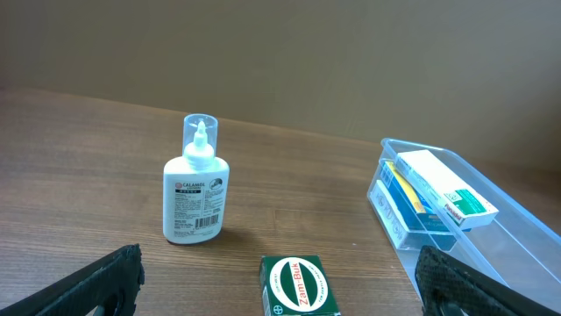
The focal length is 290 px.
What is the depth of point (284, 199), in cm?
41.5
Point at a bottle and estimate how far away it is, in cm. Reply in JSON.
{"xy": [195, 171], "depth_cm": 26.2}
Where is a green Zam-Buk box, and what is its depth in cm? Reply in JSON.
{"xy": [294, 285], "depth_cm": 26.2}
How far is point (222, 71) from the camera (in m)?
0.56
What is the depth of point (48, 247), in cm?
27.2
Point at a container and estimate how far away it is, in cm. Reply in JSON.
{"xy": [509, 248], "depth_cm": 34.5}
